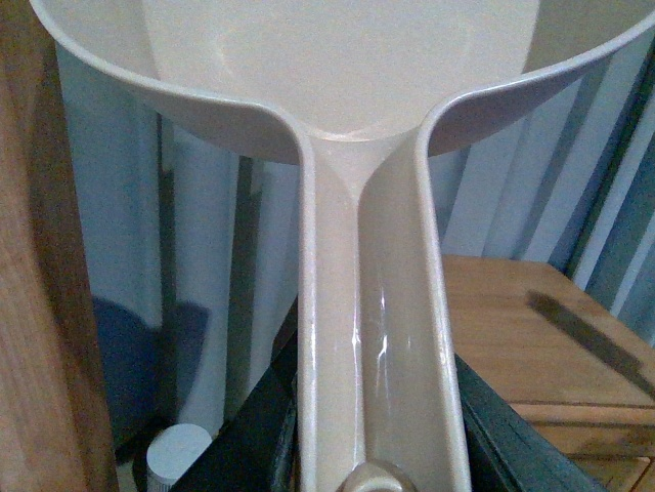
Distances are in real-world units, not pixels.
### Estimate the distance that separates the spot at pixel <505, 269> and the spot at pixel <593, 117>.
32.8 centimeters

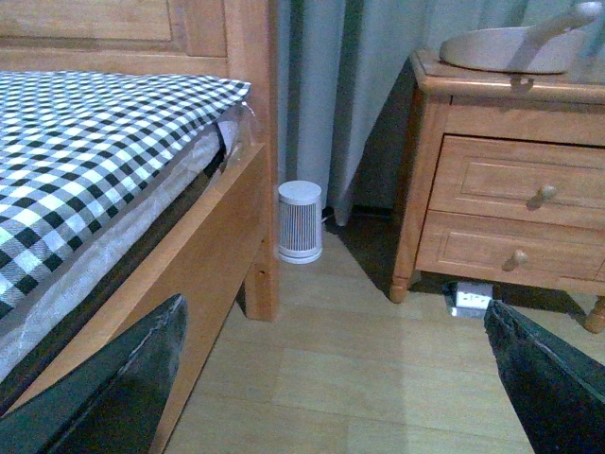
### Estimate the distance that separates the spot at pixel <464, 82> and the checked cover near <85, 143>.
54.5 centimeters

